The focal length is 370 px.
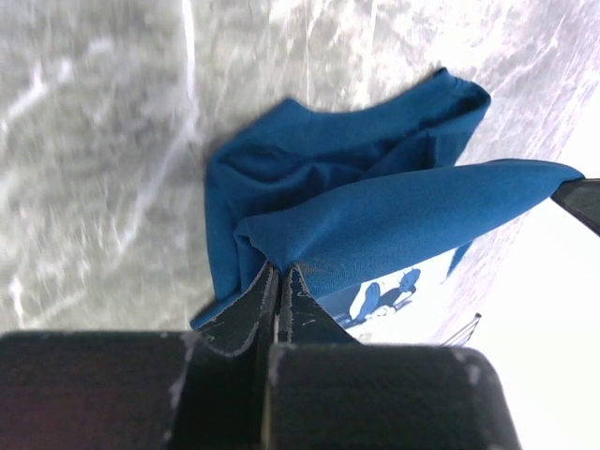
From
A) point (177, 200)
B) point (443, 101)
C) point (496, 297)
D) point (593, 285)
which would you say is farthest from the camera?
point (496, 297)

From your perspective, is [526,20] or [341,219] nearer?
[341,219]

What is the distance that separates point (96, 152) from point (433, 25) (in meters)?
0.21

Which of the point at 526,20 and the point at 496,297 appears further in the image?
the point at 496,297

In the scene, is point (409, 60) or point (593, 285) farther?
point (593, 285)

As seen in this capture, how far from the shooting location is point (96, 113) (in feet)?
0.45

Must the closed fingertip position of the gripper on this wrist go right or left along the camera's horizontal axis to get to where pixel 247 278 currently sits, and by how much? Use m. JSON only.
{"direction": "left", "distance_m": 0.024}

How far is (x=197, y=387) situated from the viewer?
4.0 cm

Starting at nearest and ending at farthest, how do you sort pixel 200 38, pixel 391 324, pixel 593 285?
pixel 200 38 < pixel 391 324 < pixel 593 285

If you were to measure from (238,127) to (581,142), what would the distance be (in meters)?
0.63

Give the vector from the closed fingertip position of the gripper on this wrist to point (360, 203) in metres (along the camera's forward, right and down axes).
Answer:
(0.022, 0.035, -0.029)

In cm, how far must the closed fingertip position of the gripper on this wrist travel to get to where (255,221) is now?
3.1

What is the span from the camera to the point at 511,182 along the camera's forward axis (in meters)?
0.21

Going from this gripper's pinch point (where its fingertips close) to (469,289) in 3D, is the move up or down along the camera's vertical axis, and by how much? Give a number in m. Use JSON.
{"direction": "down", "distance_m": 0.087}

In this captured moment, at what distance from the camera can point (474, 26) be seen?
263 mm

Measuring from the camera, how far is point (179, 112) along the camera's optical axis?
15.6 centimetres

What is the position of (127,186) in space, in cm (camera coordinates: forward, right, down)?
(15.7, -7.4, -1.8)

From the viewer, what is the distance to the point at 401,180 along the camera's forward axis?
19.1 cm

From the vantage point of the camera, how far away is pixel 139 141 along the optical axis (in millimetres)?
151

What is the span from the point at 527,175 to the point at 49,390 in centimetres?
24.4

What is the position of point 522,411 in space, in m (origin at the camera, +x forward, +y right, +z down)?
(0.768, 0.475, 0.389)

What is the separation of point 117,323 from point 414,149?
0.718 feet

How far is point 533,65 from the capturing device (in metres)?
0.36

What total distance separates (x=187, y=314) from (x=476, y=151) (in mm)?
315

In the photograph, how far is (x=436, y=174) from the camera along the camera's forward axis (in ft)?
0.65

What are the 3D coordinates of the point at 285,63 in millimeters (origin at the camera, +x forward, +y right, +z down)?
(177, -6, -80)
